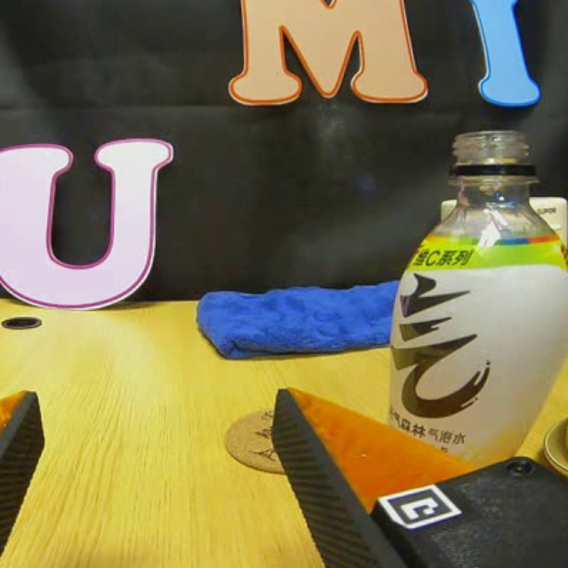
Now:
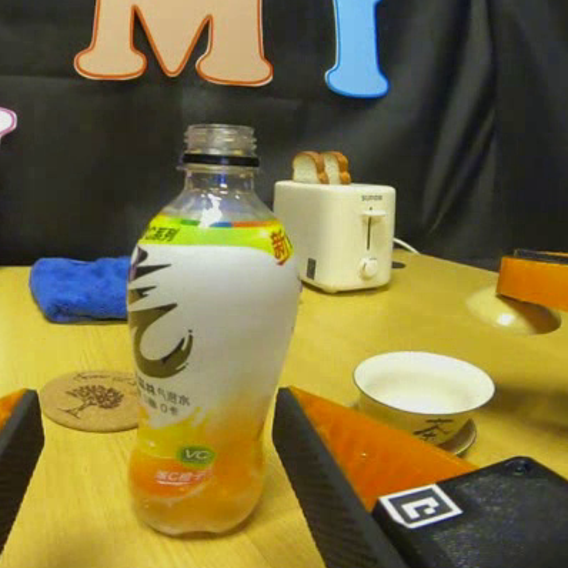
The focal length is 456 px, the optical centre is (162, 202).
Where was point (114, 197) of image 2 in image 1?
[276, 226]
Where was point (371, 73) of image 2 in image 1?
[522, 80]
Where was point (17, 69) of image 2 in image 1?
[169, 99]
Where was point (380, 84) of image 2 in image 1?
[532, 92]
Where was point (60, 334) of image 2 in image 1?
[236, 370]
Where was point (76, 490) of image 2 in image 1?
[266, 545]
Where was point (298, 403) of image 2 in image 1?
on the gripper
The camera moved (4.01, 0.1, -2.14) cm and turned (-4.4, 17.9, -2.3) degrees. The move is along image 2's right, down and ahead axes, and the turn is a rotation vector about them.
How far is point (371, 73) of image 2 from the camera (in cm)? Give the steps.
In image 1: (522, 80)
Lens distortion: too large to triangulate
Depth by eye ≈ 80.5 cm
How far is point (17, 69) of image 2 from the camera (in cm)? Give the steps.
In image 1: (169, 99)
Lens distortion: too large to triangulate
Depth by eye ≈ 66.7 cm
